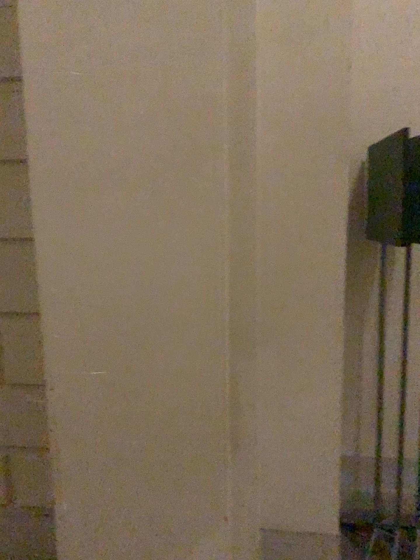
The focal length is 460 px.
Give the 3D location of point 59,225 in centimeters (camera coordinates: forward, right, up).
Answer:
(137, -44, 14)

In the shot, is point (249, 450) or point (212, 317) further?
point (249, 450)

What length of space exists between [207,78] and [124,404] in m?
0.97

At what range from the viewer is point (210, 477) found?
55.8 inches

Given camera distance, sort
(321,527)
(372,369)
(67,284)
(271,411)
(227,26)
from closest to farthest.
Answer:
1. (227,26)
2. (67,284)
3. (271,411)
4. (321,527)
5. (372,369)

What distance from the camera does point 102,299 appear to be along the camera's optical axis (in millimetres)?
1379

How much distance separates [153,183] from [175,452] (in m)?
0.81

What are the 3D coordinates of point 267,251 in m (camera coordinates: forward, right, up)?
(1.46, 0.18, 0.07)

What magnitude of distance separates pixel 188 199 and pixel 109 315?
42 centimetres

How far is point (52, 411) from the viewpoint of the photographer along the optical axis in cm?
145

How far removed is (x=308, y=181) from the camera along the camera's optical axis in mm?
1590

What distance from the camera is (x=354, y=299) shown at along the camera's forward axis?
7.22 ft

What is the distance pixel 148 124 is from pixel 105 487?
1.12 metres

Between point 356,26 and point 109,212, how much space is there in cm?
140

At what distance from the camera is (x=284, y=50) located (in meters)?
1.52

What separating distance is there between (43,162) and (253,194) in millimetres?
614

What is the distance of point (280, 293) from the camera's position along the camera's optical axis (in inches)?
64.4

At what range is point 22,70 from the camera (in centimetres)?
138

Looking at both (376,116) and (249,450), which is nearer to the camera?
(249,450)

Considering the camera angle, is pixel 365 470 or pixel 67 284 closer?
pixel 67 284

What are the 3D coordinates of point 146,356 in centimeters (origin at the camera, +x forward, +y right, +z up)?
(139, -19, -25)

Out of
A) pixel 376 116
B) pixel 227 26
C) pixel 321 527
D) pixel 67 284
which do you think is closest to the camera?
pixel 227 26

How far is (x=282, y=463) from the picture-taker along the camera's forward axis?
68.7 inches
